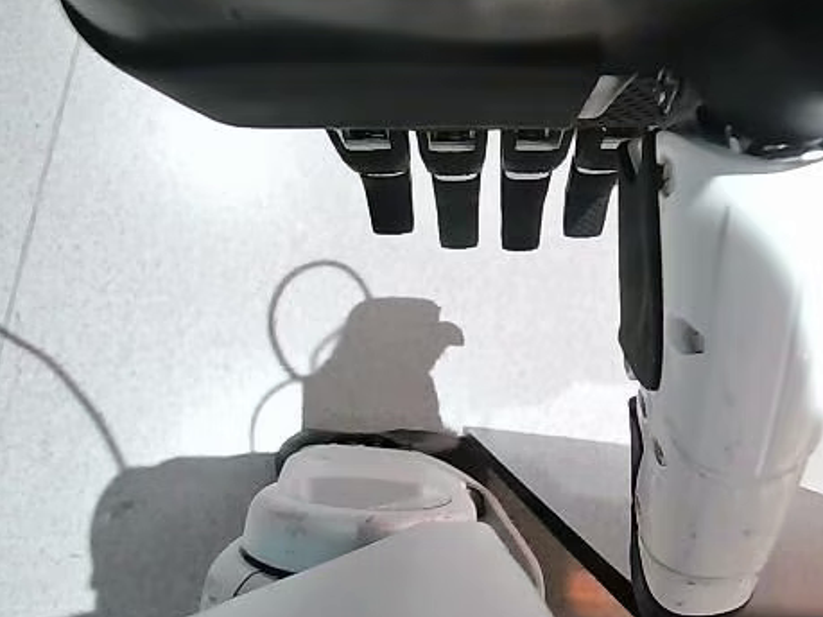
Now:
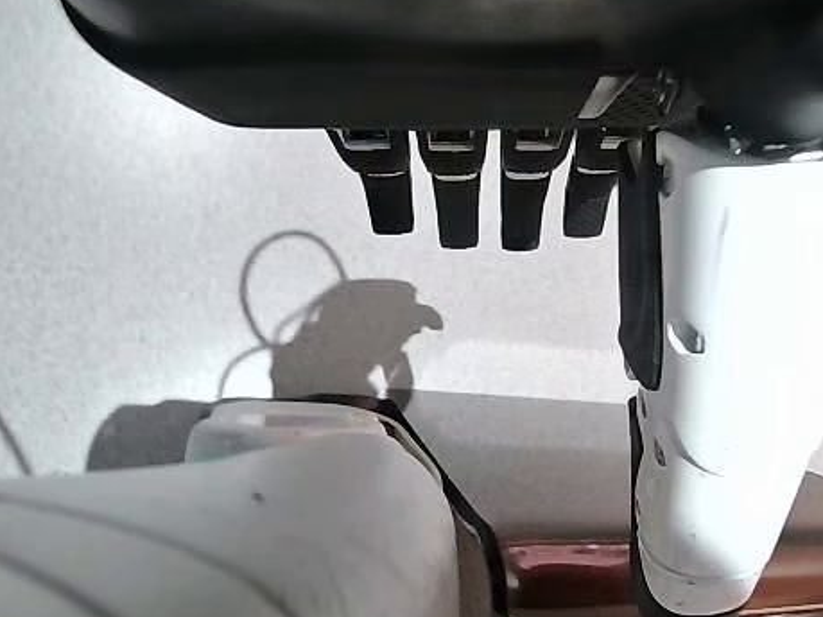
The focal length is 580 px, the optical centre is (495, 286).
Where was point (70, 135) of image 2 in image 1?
[167, 161]
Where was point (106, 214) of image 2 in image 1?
[197, 239]
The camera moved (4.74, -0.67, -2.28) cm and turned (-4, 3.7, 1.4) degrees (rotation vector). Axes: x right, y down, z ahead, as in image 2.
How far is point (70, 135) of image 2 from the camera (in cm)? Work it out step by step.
Same point in image 1: (167, 161)
Lens distortion: small
With the camera's turn undone = (167, 161) rotated by (4, -3.7, -1.4) degrees = (105, 121)
Shift in x = 105 - 70 = 35 px
Pixels from centre = 105 - 495 = -390 px
Depth = (focal length * move right - pixels from centre * move ahead) / shift = (580 * 4.74 - (-390) * (-2.28)) / 35 = (2749.2 - 889.2) / 35 = 1860 / 35 = 53.1 cm
